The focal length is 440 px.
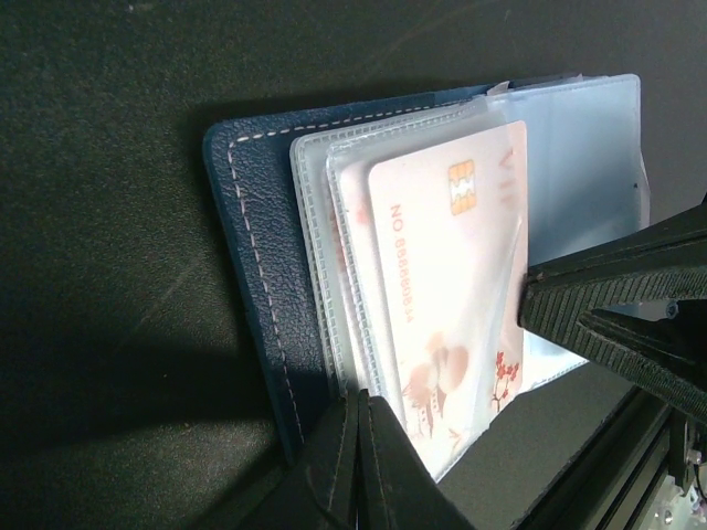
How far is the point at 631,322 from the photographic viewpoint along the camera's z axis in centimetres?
13.8

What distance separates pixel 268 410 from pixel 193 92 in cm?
6.2

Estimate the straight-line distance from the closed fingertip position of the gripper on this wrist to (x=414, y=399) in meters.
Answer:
0.015

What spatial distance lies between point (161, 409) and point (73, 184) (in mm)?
39

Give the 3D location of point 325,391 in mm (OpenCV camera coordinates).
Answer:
(-6, 25, 90)

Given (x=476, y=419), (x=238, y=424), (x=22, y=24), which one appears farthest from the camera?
(x=476, y=419)

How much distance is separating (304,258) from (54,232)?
1.58 inches

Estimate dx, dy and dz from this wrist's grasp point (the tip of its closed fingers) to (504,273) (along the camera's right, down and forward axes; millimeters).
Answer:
(41, -32, 24)

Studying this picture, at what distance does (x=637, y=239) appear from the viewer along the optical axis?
0.123 metres

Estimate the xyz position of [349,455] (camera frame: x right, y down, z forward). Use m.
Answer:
(-0.001, 0.029, 0.066)

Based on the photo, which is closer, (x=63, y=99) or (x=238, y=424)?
(x=63, y=99)

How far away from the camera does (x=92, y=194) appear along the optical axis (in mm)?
65

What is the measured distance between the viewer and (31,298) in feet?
0.200

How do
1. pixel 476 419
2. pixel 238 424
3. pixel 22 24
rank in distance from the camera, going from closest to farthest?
pixel 22 24
pixel 238 424
pixel 476 419

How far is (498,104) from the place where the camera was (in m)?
0.110

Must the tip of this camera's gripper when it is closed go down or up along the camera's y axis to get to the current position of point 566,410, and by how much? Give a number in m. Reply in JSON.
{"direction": "down", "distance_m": 0.029}

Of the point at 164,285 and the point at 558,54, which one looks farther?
the point at 558,54

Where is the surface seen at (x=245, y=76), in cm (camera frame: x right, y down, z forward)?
(-2.0, -3.6, 8.0)

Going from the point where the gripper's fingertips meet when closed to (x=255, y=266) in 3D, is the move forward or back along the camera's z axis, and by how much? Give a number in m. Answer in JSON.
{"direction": "back", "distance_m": 0.017}

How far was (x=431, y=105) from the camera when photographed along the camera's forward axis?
0.357 feet

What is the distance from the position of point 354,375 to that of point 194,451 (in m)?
0.033

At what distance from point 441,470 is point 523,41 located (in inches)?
5.46

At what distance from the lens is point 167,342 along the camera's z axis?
0.074 metres

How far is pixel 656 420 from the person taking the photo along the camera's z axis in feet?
0.960

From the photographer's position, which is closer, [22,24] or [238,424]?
[22,24]

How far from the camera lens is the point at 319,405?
9.0 cm

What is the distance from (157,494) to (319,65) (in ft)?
0.288
